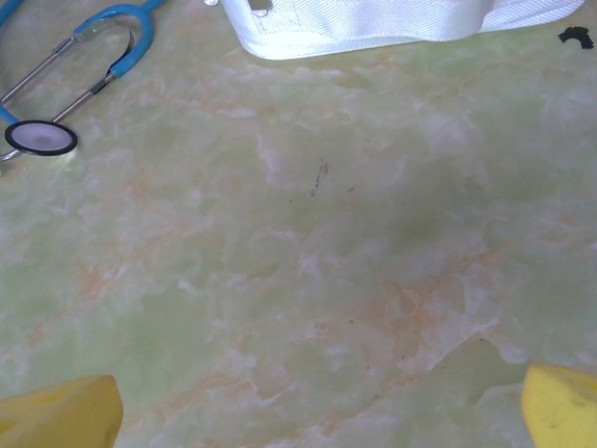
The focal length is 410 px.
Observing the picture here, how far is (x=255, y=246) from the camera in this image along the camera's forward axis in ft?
0.84

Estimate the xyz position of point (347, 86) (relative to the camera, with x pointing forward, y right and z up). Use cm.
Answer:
(28.4, 3.4, 9.6)

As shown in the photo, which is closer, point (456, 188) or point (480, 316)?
point (480, 316)

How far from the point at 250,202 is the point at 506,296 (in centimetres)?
16.3

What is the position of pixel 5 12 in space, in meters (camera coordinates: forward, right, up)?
(0.403, -0.284, 0.204)

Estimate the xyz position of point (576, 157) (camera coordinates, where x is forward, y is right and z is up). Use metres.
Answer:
(0.228, 0.162, 0.039)

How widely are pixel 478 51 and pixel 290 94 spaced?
0.13 m

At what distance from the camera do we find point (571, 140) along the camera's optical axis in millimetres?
232

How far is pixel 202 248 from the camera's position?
0.27m

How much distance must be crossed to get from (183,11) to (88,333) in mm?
271

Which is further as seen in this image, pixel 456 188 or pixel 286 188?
pixel 286 188

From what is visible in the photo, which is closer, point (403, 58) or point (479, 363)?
point (479, 363)

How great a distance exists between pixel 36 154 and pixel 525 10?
347mm

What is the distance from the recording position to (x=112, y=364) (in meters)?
0.25

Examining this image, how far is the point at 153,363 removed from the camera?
24.5 cm

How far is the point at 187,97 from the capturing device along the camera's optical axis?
0.32m

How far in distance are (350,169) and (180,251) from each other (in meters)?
0.12

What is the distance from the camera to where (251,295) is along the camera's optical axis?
0.24 meters

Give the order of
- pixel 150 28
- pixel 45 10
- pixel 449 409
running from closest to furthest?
1. pixel 449 409
2. pixel 150 28
3. pixel 45 10

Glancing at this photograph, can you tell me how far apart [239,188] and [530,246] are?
18.1cm

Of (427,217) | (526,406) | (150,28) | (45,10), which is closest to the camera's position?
(526,406)

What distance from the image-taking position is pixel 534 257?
21.4cm

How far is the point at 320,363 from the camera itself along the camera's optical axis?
222 millimetres
